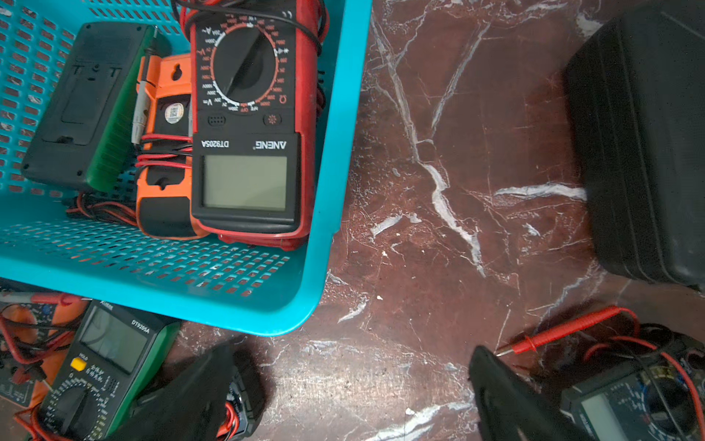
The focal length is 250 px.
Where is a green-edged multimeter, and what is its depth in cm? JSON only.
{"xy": [123, 340], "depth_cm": 24.4}
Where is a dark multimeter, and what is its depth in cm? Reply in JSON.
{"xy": [255, 58], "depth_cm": 16.2}
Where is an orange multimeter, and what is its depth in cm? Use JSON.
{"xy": [165, 219], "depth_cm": 22.3}
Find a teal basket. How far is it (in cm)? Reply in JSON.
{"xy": [236, 287], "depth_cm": 17.2}
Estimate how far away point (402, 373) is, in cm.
23.5
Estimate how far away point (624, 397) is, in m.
0.179
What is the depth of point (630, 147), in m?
0.178
